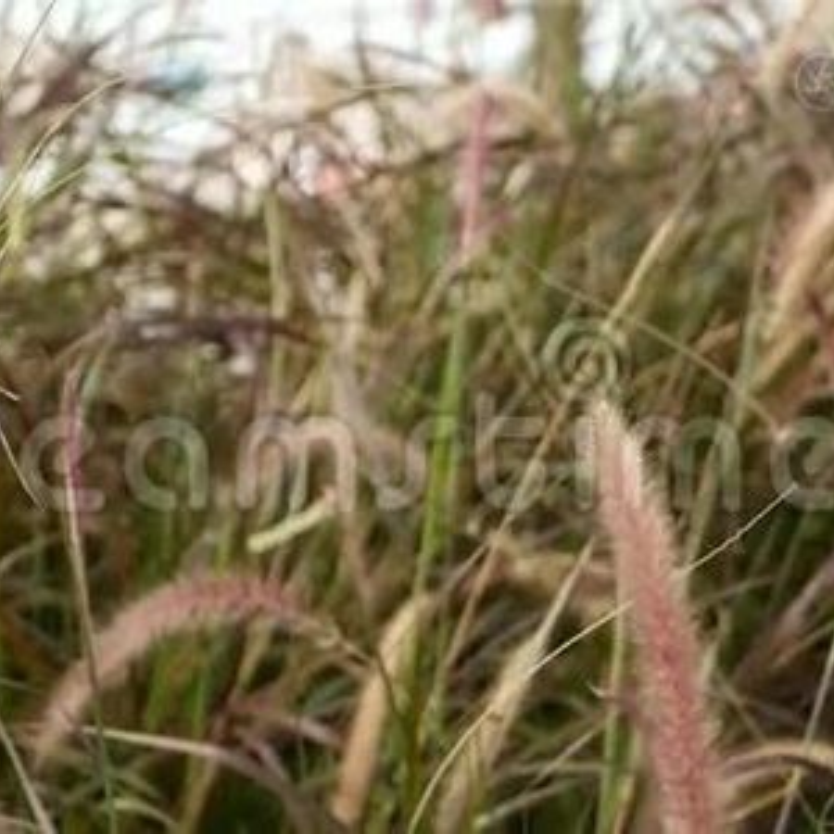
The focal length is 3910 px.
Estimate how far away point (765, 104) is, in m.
3.355
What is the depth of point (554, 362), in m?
3.133
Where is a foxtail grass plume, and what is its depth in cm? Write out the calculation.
Pixel: (151, 632)
Endpoints: (29, 743), (271, 579)
Size in pixels = √((271 - 29)² + (743 - 579)²) = 292 px
True size ≈ 16.9 cm
Depth = focal length · true size / size in pixels = 3910 · 16.9 / 292 = 226.3 cm
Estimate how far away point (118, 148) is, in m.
3.305
